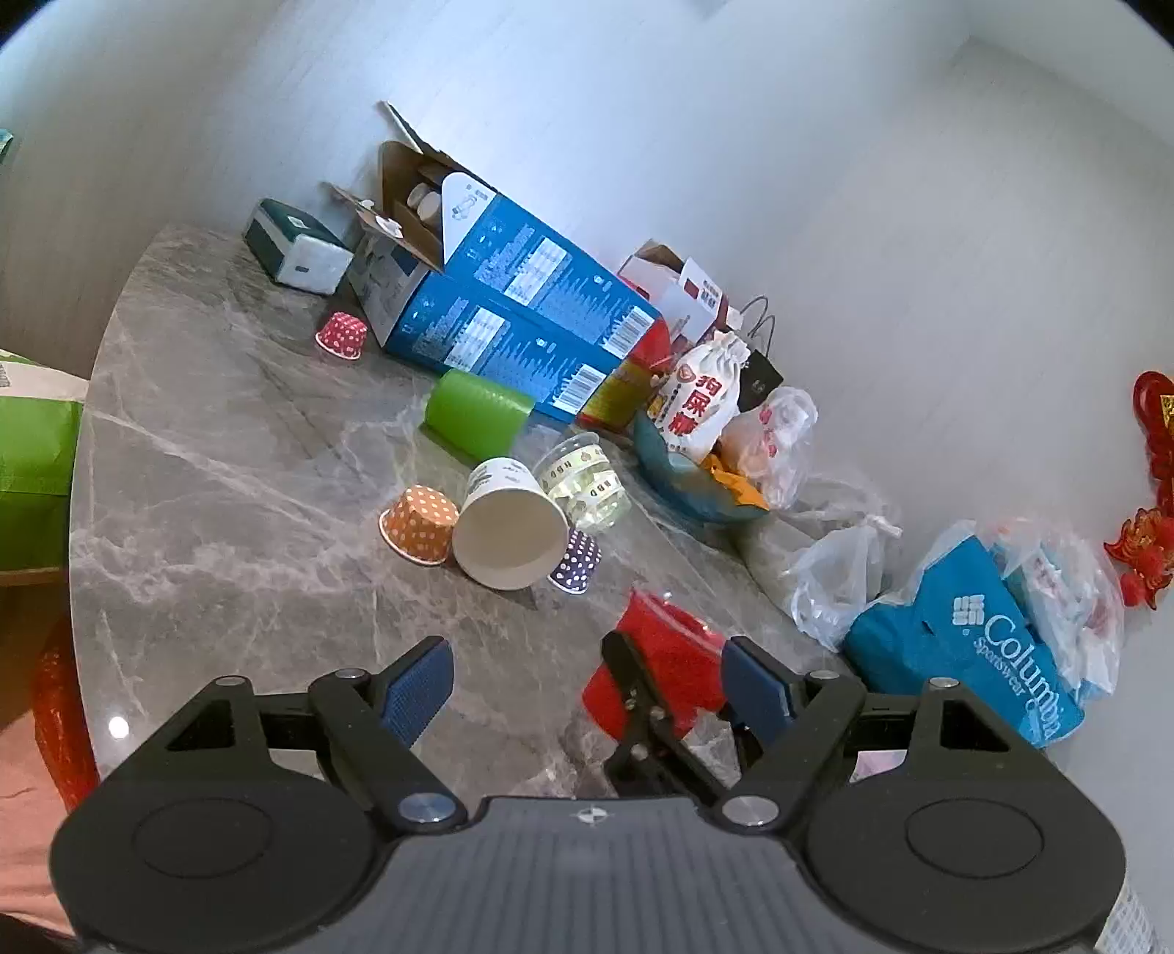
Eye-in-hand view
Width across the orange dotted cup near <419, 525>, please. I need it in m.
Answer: 0.044
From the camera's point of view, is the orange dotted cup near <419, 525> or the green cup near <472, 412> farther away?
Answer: green cup
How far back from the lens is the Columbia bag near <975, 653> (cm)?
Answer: 59.2
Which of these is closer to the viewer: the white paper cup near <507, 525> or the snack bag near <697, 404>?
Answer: white paper cup
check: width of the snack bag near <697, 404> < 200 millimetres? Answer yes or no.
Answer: Yes.
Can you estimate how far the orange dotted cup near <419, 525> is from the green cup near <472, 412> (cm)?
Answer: 16.3
